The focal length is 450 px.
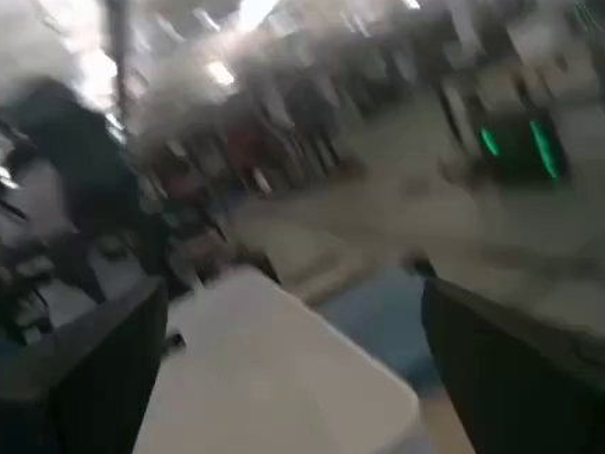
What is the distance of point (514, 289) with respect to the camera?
2.43 metres

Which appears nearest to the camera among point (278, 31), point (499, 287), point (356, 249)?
point (499, 287)

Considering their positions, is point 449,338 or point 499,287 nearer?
point 449,338

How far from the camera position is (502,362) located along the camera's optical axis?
0.08 m

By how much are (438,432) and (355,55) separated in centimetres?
489.5

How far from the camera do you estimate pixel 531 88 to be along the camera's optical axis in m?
3.74

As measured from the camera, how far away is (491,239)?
3.08 metres

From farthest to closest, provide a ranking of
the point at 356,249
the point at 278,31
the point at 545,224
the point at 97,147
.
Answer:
the point at 278,31
the point at 356,249
the point at 545,224
the point at 97,147

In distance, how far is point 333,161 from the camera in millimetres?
5231

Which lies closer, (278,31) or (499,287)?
(499,287)

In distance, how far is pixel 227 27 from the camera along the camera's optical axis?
4.61 metres

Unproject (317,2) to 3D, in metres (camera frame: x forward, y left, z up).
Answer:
(4.693, -0.150, 2.324)

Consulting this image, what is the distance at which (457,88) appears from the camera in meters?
4.44

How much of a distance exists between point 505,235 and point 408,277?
2574mm

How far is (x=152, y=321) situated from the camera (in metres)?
0.09

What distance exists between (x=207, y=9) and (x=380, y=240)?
114.98 inches

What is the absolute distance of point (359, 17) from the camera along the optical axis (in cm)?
479.5

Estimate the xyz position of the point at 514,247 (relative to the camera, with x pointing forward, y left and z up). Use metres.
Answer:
(2.851, -1.252, -0.124)

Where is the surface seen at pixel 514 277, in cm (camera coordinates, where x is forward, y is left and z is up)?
(254.5, -111.7, -26.7)

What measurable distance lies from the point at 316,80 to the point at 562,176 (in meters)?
2.53

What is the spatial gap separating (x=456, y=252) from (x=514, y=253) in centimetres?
39.2

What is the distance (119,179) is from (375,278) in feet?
1.62

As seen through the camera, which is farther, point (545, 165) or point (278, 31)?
point (278, 31)
